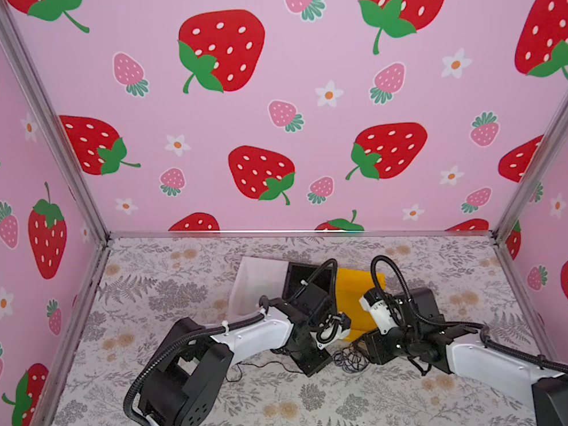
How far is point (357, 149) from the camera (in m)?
1.066
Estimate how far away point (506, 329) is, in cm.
103.0
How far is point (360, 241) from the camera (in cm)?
122.5
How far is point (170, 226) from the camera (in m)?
1.259
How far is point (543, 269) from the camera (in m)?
1.084
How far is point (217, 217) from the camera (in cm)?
123.3
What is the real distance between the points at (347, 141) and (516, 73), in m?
0.388
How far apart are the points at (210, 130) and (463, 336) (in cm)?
73.2
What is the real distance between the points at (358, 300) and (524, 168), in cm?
63.1
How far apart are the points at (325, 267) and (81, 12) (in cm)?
69.5
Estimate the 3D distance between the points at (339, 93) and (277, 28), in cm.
19.6
